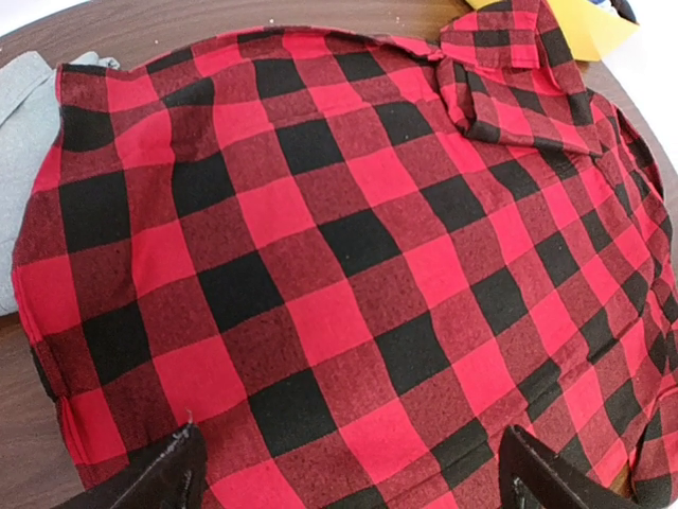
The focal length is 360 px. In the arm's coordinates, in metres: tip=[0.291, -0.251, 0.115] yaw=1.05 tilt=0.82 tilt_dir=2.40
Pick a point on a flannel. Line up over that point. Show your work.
Flannel: pixel (358, 253)
Where the gripper would land: (308, 424)
Gap right in the picture ~ 0.028 m
Gap up in the picture ~ 0.102 m
Picture right, in the arm's axes = (cos(yaw), sin(yaw)) = (cos(1.05), sin(1.05)) = (0.498, 0.867)
Picture up, in the arm's axes = (-sin(yaw), cos(yaw)) = (-0.867, 0.498)
Move = gap right * picture right + gap up * picture up = 0.028 * (0.498, 0.867) + 0.102 * (-0.867, 0.498) = (-0.074, 0.075) m
Goal = tip + move = (0.291, -0.251) + (-0.074, 0.075) = (0.217, -0.176) m
Distance to move = sqrt((-0.074)**2 + 0.075**2) = 0.105 m
Lined up before moving (within 0.02 m)? 0.105 >= 0.02, so no
